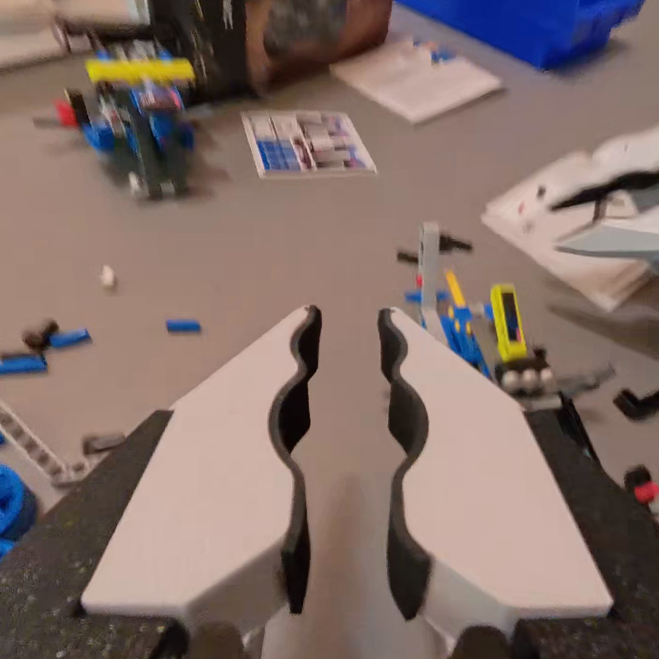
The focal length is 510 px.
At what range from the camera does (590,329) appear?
0.946ft

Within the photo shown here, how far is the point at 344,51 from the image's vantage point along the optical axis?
0.47m

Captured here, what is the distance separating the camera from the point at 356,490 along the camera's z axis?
20.6 centimetres

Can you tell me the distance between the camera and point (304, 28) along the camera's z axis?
0.42 m

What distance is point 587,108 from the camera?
494 millimetres

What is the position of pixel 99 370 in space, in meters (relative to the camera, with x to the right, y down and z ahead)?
(-0.102, 0.020, 0.232)

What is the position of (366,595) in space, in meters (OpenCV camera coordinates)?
(0.015, 0.099, 0.179)

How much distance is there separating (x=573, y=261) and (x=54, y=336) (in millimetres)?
301

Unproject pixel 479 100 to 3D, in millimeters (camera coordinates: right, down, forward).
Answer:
(138, -204, 471)

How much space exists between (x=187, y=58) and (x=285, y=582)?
1.215 feet

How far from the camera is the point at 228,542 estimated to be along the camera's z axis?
0.07m

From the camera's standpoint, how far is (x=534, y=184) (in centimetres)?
36.8

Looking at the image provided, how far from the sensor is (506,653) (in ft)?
0.18

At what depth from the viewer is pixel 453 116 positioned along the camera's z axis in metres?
0.45
